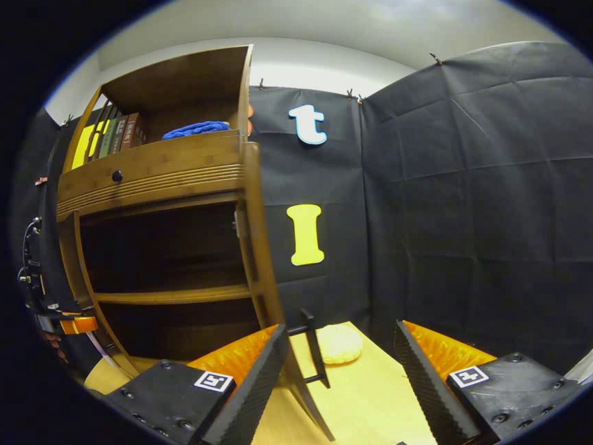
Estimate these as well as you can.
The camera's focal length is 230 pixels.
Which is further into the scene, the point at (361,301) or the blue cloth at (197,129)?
point at (361,301)
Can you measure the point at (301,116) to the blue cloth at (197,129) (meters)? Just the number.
0.267
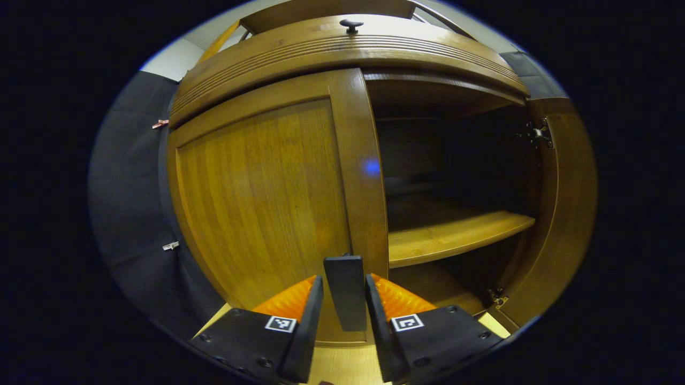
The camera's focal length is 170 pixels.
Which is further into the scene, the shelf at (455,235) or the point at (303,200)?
shelf at (455,235)
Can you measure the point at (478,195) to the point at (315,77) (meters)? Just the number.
0.420
